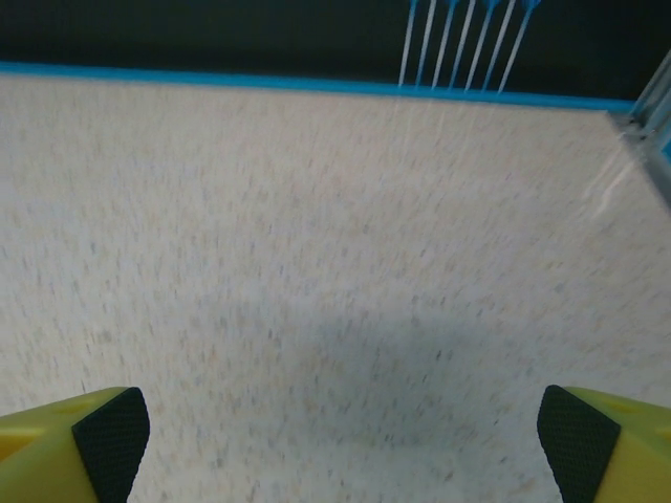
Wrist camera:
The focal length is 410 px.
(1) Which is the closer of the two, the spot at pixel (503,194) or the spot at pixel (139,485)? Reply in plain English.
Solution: The spot at pixel (139,485) is closer to the camera.
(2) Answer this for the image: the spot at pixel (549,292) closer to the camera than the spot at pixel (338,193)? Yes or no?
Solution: yes
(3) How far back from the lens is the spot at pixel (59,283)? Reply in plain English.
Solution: Around 25.9 centimetres.
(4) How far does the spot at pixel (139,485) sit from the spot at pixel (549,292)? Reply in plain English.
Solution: Around 26.0 centimetres, point to point.
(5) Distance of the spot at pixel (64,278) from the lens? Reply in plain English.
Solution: The spot at pixel (64,278) sits about 26.2 centimetres away.
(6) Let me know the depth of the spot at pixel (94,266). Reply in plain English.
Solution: 26.9 centimetres, roughly.
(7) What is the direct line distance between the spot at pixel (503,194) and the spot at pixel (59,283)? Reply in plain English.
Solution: Best guess: 32.6 centimetres.
